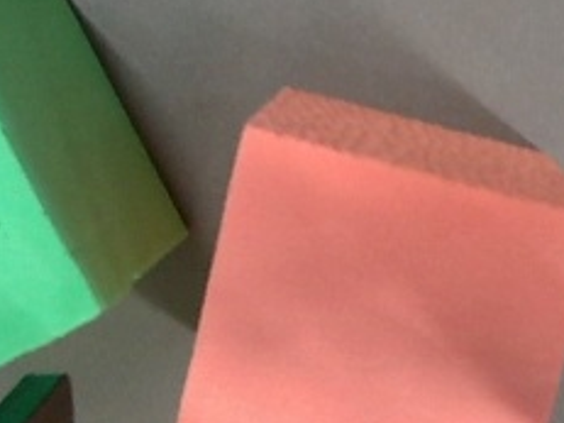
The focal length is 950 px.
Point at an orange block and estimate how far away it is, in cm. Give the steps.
Pixel: (406, 260)
Opposite edges: (211, 283), (559, 370)
Span in the image = sqrt((559 - 211)^2 + (370 - 283)^2) = 359 px
True span ≈ 5.8 cm
Distance = focal length * true span / span in the image = 950 * 5.8 / 359 = 15.3 cm
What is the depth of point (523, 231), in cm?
15.2
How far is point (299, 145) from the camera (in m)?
0.15
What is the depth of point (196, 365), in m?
0.15
